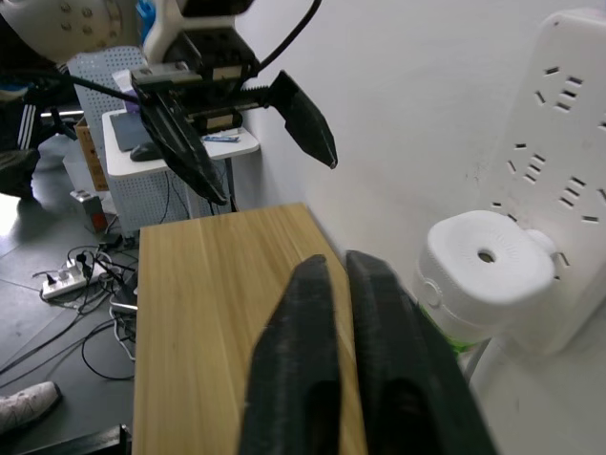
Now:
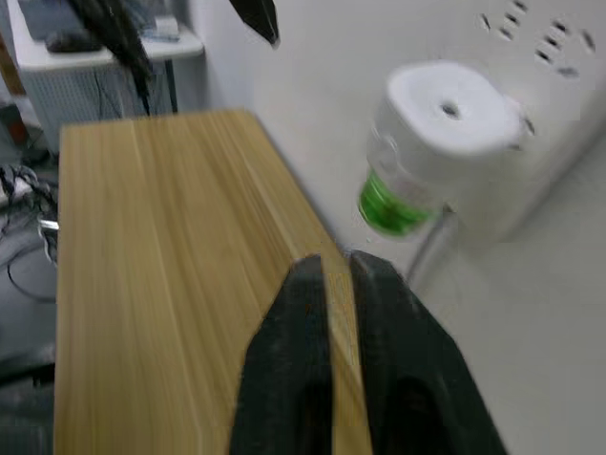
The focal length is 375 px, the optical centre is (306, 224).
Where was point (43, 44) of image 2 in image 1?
[128, 154]
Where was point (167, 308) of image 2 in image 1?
[231, 406]
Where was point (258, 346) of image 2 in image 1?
on the gripper
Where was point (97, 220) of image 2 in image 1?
[170, 317]
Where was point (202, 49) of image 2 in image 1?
[258, 146]
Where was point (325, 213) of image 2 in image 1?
hidden
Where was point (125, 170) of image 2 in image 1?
[193, 267]
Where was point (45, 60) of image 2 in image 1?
[129, 169]
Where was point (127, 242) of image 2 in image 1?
[195, 338]
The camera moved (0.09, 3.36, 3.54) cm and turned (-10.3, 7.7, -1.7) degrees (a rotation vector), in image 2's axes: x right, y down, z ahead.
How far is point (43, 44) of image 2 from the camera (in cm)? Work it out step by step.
Same point in image 1: (128, 154)
Lens distortion: small
With the camera's turn undone = (128, 154) rotated by (10.3, -7.7, 1.7) degrees = (53, 65)
Disparity in y = 65 - 44 = 21 px
Pixels from centre = 65 - 224 = -159 px
Depth = (focal length * move down - pixels from centre * move ahead) / disparity = (375 * 3.36 - (-159) * 3.54) / 21 = (1260 - (-562.86)) / 21 = 1822.86 / 21 = 86.8 cm
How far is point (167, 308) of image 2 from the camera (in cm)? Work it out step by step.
Same point in image 1: (231, 406)
Lens distortion: small
With the camera's turn undone = (231, 406) rotated by (10.3, -7.7, 1.7) degrees = (179, 331)
Disparity in y = 331 - 308 = 23 px
Pixels from centre = 331 - 224 = 107 px
Depth = (focal length * move down - pixels from centre * move ahead) / disparity = (375 * 3.36 - 107 * 3.54) / 23 = (1260 - 378.78) / 23 = 881.22 / 23 = 38.3 cm
